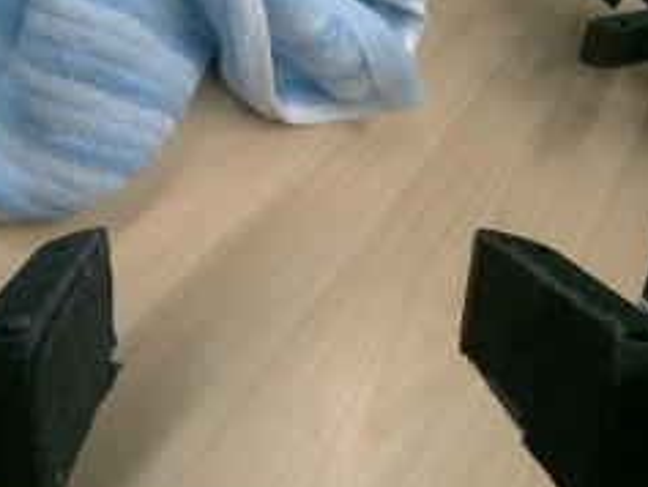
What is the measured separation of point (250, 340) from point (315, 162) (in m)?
0.071

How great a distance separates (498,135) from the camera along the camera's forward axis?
0.880 ft

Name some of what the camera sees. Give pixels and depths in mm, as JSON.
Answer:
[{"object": "towel", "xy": [15, 28], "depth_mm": 144}]

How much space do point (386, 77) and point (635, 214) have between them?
15.8cm

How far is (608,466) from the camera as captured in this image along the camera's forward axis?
76mm

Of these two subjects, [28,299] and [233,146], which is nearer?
[28,299]

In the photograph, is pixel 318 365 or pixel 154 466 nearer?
pixel 154 466

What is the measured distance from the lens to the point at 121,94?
0.453 feet

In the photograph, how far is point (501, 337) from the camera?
0.095 metres

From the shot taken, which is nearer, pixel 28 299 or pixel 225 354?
pixel 28 299

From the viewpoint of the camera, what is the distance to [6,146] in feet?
0.446

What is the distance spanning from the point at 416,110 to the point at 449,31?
0.207 feet

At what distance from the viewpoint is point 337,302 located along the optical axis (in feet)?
0.609

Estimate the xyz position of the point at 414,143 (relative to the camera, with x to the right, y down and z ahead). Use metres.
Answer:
(0.034, -0.039, 0.237)

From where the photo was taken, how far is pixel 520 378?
0.298 ft

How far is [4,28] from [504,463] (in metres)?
0.192

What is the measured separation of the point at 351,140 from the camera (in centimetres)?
22.0

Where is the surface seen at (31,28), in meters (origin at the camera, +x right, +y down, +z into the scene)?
(-0.069, -0.051, 0.130)
